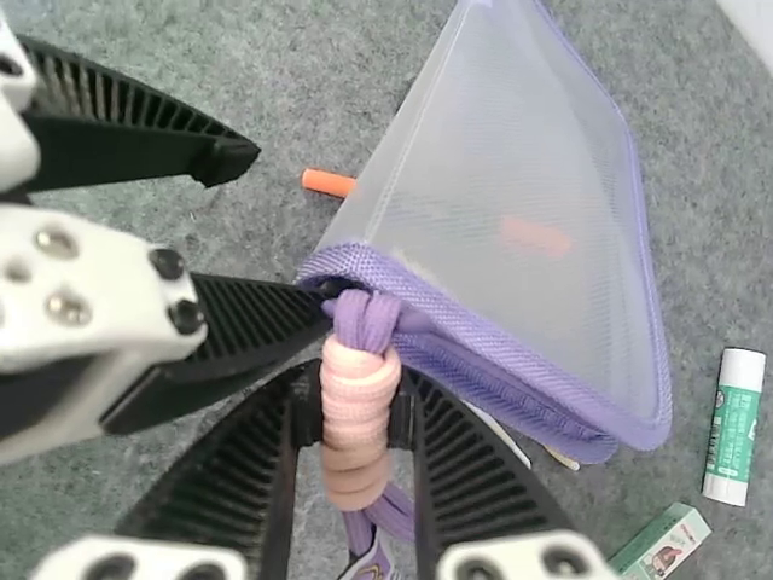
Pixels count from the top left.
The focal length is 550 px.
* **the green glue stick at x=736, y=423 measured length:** 8 cm.
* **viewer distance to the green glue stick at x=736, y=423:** 29 cm.
